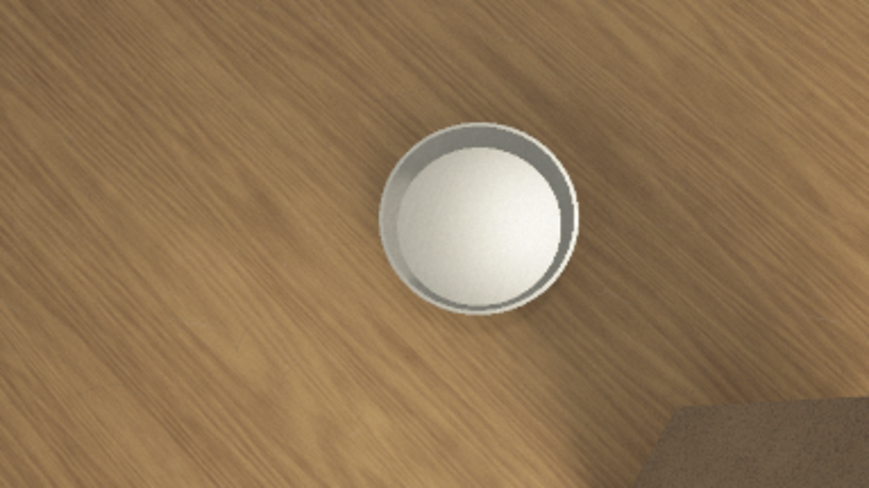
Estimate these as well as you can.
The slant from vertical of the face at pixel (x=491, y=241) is 90 deg.
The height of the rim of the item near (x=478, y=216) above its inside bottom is 1.5 cm.
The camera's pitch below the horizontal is 75 deg.
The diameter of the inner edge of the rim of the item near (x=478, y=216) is 9.2 cm.
